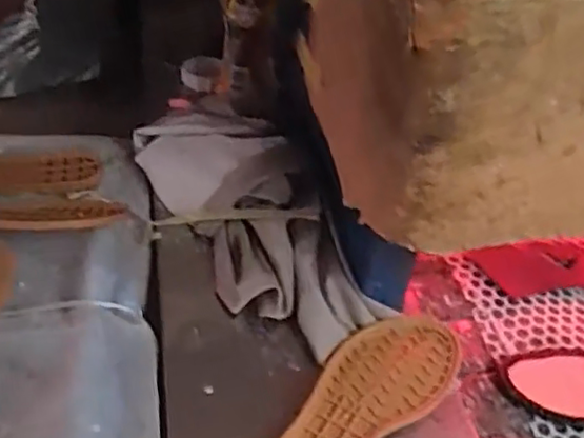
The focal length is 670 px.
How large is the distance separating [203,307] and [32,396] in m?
0.165

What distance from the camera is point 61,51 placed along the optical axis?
3.512ft

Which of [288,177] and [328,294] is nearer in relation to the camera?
[328,294]

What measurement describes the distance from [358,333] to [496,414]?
0.136 m

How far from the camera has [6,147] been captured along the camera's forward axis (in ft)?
2.464

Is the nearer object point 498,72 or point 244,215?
point 498,72

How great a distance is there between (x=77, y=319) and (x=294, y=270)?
0.642 feet

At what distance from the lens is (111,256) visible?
2.094 ft

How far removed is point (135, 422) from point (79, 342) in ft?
0.307

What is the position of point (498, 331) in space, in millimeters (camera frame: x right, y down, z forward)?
(199, 109, 654)

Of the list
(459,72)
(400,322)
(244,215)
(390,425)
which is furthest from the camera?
(244,215)

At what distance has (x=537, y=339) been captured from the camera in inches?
25.33

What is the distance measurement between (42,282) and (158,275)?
108 millimetres

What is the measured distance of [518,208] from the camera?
52.3 cm

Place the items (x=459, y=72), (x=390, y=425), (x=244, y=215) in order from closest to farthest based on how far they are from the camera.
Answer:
(x=459, y=72) → (x=390, y=425) → (x=244, y=215)

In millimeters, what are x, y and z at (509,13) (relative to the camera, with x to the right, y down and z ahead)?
(136, -128, 429)

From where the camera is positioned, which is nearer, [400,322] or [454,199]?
[454,199]

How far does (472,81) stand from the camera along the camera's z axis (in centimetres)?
45.5

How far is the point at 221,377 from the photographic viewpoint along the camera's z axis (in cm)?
55.0

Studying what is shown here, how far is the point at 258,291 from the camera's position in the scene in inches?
23.10

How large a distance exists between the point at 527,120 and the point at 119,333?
1.177 feet

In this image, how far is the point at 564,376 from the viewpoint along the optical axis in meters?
0.606

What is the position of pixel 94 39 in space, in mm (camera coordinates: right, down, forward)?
(-309, -279, 1049)
